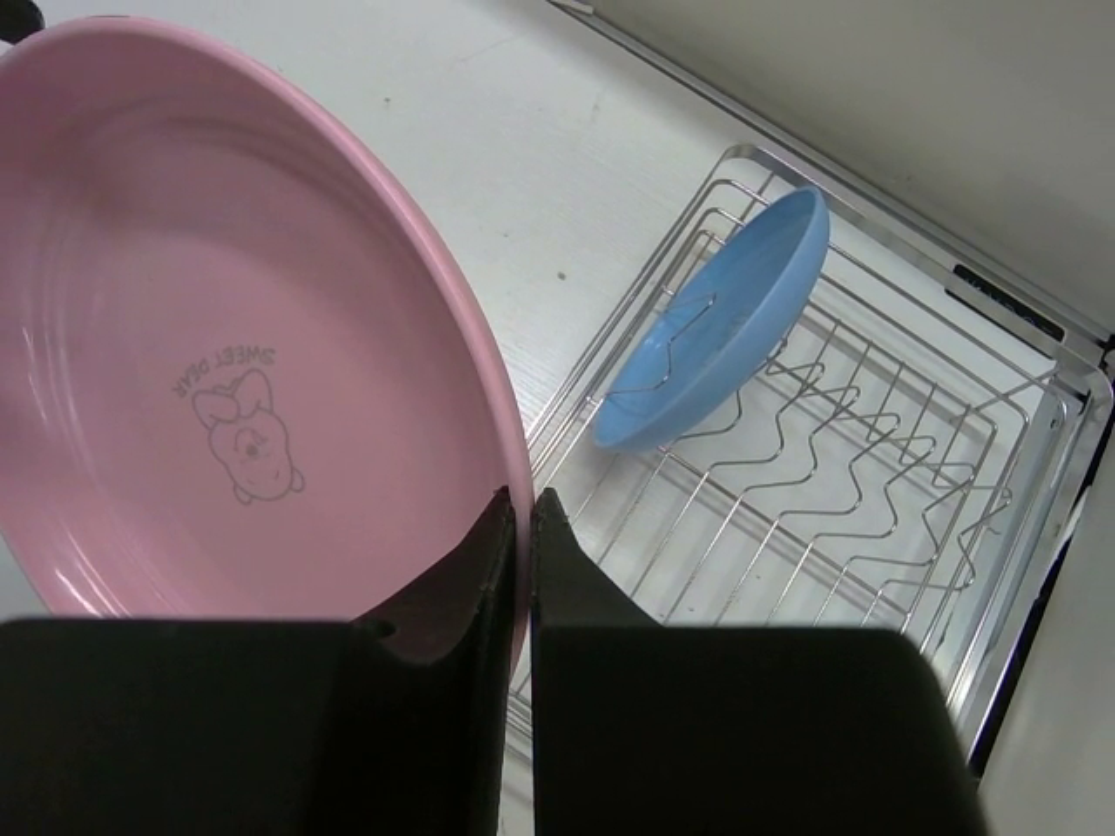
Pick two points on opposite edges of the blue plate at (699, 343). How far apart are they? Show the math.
Actual size ≈ 16.9 cm
Edge pixels: (619, 450), (824, 204)
Apparent size = √((824 - 619)² + (450 - 204)²) = 320 px
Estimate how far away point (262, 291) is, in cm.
17.6
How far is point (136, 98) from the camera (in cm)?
15.6
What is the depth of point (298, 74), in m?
0.548
